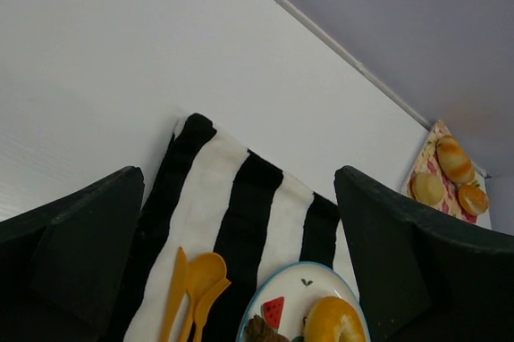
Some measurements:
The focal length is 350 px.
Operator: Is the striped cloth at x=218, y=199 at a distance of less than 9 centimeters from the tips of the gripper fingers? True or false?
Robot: false
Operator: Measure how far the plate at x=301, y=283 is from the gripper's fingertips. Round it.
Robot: 31 centimeters
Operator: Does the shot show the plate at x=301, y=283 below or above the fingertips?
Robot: below
